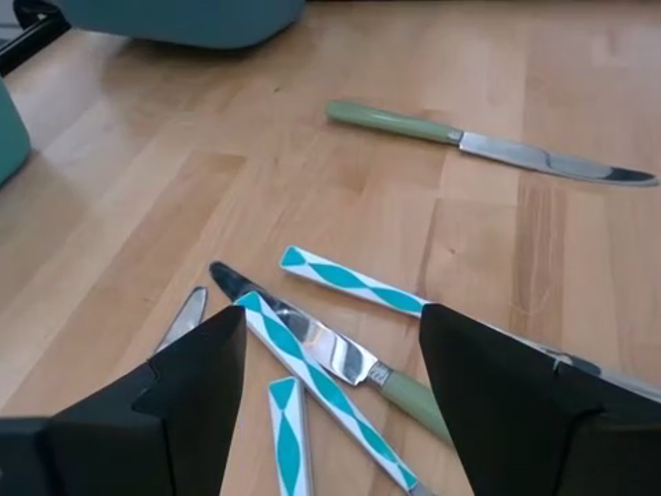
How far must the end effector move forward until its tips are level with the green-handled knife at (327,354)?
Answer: 97 millimetres
